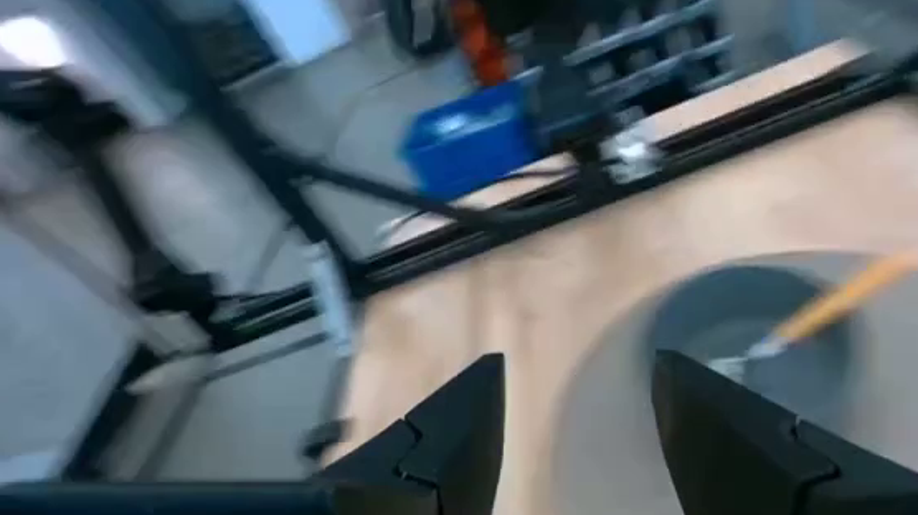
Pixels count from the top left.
Q: From the point of view of a person staring straight into this camera, is the spoon near (841, 294) toward their left or right?
(1) left (2) right
A: 1
Q: Tapping the spoon near (841, 294) on its left edge sends it which way, away from the centre or toward the centre of the image?
(1) away from the centre (2) toward the centre
A: 1
